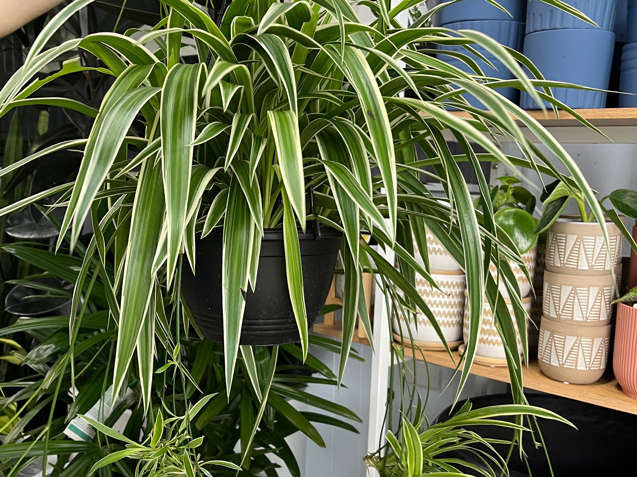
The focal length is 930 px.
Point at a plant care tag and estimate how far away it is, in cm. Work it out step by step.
Location: (93, 412)
Endpoints: (69, 437), (129, 389)
Apparent size = sqrt((129 - 69)^2 + (437 - 389)^2) = 77 px
Physical size: about 10.0 cm
Depth = focal length * physical size / apparent size = 930 * 10.0 / 77 = 120.8 cm
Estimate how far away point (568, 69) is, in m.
1.27
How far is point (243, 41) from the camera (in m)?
0.83
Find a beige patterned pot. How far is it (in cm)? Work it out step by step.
Location: (439, 308)
Endpoints: (417, 344), (459, 272)
Apparent size = sqrt((459 - 417)^2 + (344 - 272)^2) = 83 px
Physical size: about 13.2 cm
Depth = focal length * physical size / apparent size = 930 * 13.2 / 83 = 147.9 cm
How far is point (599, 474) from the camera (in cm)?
151.8
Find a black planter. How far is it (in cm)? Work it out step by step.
Location: (268, 286)
Endpoints: (186, 303), (333, 269)
Apparent size = sqrt((333 - 186)^2 + (303 - 269)^2) = 151 px
Physical size: about 14.1 cm
Depth = focal length * physical size / apparent size = 930 * 14.1 / 151 = 86.8 cm
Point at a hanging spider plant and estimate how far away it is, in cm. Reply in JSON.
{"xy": [291, 137], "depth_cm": 76.7}
